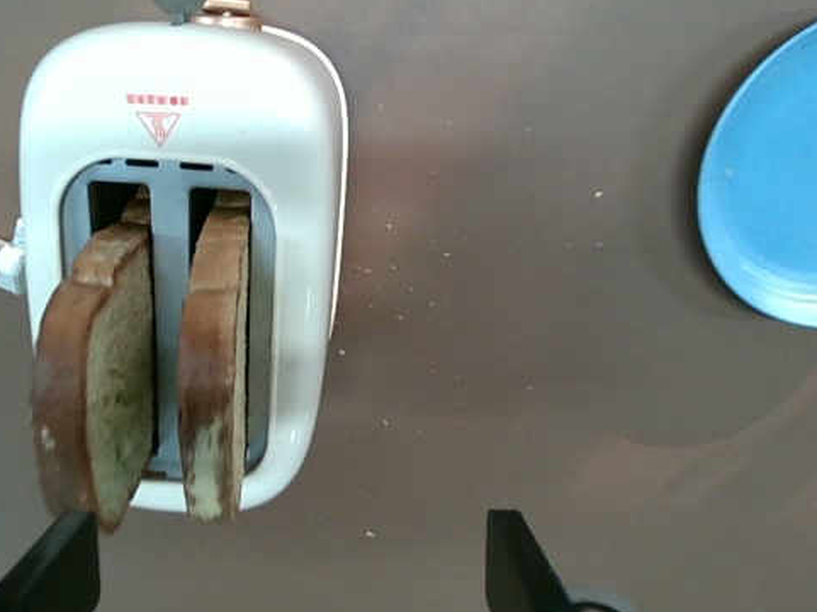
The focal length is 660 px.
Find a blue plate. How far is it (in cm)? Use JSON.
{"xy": [785, 189], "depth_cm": 41.4}
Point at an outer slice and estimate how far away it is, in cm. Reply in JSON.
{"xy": [213, 376], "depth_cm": 21.1}
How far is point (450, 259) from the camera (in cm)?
44.0
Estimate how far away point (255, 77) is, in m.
0.252
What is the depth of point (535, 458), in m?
0.491
